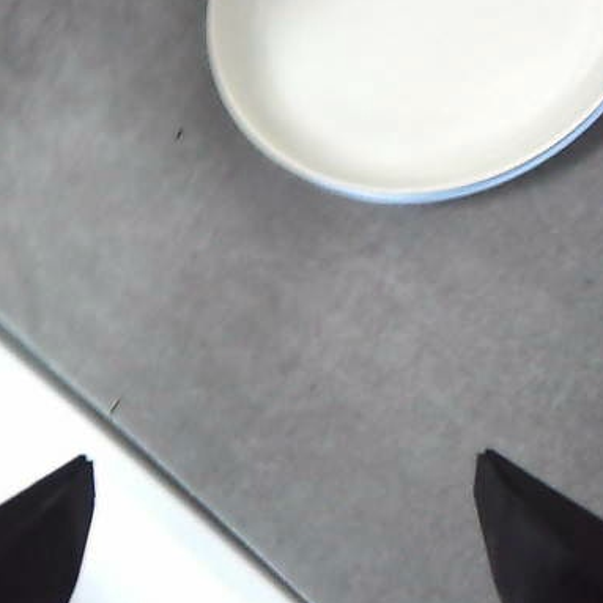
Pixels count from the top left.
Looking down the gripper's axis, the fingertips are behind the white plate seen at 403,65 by 26.6 centimeters.
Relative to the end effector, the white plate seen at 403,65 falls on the right.
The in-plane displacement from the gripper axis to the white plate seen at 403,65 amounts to 5.8 centimeters to the right and 5.6 centimeters up.
